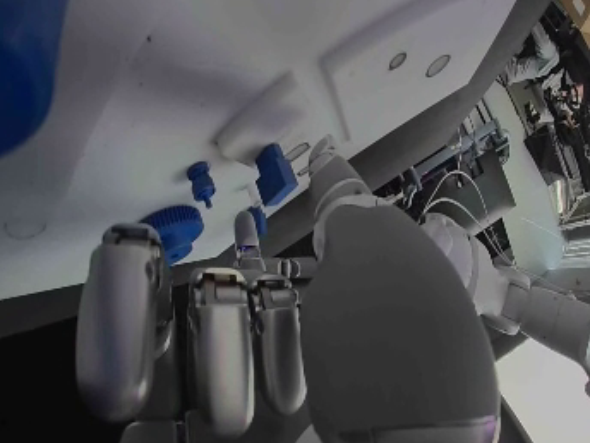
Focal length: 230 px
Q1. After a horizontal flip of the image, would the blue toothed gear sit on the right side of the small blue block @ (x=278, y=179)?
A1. Yes.

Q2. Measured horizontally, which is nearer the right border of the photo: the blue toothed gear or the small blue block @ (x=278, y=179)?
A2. The small blue block.

